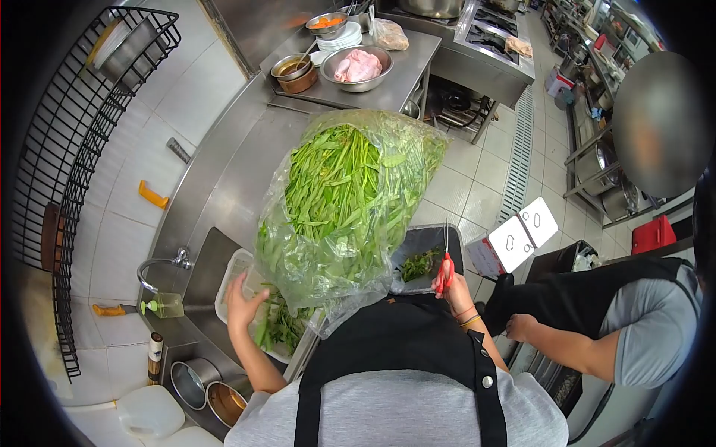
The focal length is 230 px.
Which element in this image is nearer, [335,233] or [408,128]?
[335,233]

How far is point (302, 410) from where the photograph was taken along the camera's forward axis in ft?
0.578

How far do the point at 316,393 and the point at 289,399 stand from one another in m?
0.046

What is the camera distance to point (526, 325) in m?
0.486

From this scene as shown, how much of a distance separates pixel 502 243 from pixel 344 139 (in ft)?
3.137

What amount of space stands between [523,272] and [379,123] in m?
1.398

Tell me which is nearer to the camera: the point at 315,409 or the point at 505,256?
the point at 315,409

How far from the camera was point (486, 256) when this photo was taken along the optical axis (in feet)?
3.687

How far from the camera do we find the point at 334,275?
0.514 m

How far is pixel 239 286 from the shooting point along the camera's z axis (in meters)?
0.421

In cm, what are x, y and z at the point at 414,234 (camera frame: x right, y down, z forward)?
(21.3, 4.4, 93.7)

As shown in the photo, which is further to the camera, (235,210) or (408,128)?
(235,210)

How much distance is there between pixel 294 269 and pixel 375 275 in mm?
185

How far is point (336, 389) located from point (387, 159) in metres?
0.434

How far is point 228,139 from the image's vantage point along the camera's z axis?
666mm

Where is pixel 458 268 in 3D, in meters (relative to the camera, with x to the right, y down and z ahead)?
(0.398, 0.185, 0.880)

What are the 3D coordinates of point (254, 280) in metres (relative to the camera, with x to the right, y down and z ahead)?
(-0.442, 0.230, 0.844)

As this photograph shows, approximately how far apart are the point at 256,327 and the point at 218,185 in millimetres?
509

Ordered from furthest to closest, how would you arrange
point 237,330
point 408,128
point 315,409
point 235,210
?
point 235,210
point 408,128
point 237,330
point 315,409

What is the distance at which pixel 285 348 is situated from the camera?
0.731 m

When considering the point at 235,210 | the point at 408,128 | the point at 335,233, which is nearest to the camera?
the point at 335,233

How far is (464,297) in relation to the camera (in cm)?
39.6

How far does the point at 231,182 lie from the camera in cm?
69.6
